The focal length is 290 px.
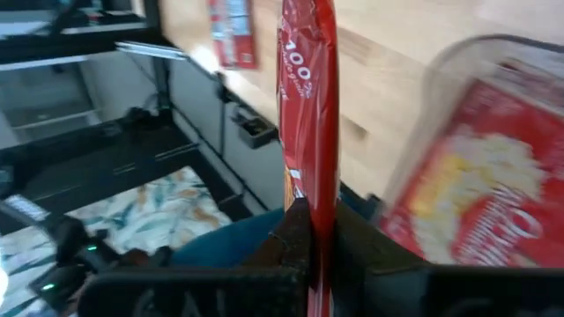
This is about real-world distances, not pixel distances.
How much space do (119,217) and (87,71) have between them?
316.9 centimetres

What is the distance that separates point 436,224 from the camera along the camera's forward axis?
0.21 meters

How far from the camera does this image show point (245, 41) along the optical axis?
1.437 feet

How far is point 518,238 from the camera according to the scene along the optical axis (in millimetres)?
170

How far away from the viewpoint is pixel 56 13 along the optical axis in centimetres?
55.1

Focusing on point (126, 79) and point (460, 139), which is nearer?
point (460, 139)

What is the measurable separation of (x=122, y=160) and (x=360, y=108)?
3.02 metres

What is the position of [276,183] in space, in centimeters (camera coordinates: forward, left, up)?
(218.9, 5.2, -17.5)

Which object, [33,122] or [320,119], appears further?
[33,122]

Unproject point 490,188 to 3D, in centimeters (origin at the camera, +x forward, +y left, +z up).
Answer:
(17.7, -12.9, -1.8)

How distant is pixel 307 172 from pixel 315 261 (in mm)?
27

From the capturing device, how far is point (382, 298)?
0.05m

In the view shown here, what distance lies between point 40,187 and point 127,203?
2.583ft

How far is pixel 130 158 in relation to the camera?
2872 mm

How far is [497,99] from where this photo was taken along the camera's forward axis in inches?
6.94

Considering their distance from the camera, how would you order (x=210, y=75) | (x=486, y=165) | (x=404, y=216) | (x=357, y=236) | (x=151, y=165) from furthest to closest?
1. (x=151, y=165)
2. (x=210, y=75)
3. (x=404, y=216)
4. (x=486, y=165)
5. (x=357, y=236)

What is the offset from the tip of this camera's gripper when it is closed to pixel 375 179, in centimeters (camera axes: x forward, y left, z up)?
(24.4, -10.4, -0.4)

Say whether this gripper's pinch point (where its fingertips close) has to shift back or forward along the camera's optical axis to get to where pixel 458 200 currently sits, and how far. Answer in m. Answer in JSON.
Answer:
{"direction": "forward", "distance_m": 0.085}

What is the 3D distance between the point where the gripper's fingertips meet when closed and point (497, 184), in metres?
0.14

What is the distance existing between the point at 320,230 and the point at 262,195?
2380mm

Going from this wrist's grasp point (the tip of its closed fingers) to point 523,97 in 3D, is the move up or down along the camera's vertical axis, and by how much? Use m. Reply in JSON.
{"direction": "up", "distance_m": 0.055}

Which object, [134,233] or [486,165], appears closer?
[486,165]

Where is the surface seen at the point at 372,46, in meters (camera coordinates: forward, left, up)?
(0.293, -0.092, 0.118)

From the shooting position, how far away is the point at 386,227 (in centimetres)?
26.4

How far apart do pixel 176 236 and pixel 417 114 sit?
234.6cm

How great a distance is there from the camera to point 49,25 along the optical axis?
552mm

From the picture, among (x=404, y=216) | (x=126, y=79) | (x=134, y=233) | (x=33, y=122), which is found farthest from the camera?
(x=33, y=122)
